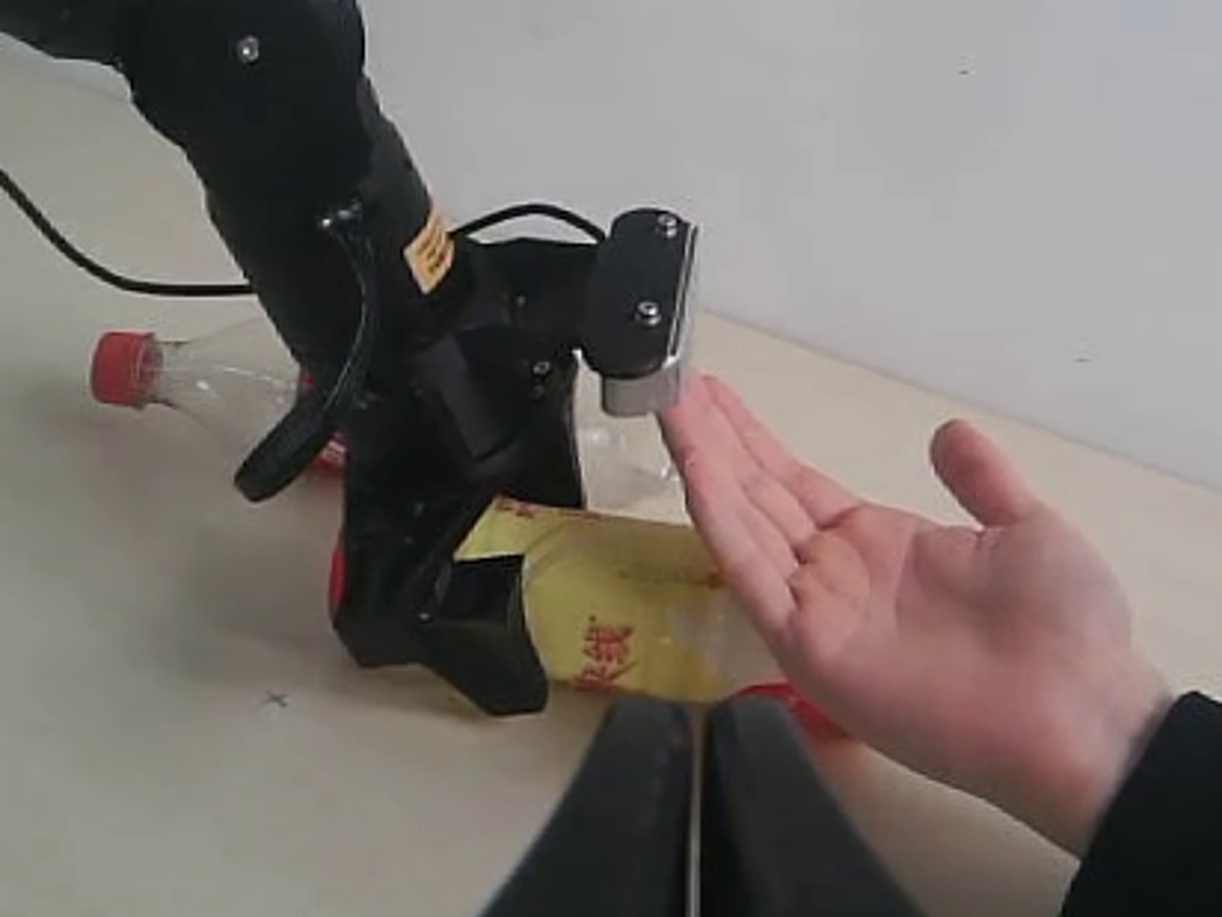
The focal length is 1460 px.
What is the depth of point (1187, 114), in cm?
65.7
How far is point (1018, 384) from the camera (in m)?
0.749
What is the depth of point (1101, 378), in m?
0.727
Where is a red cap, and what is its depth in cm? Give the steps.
Location: (123, 354)
Edge pixels: (116, 405), (127, 332)
Span in pixels = √((127 − 116)² + (405 − 332)²) = 74 px
Physical span ≈ 3.1 cm
Distance = focal length × physical span / span in pixels = 1460 × 3.1 / 74 = 61.2 cm
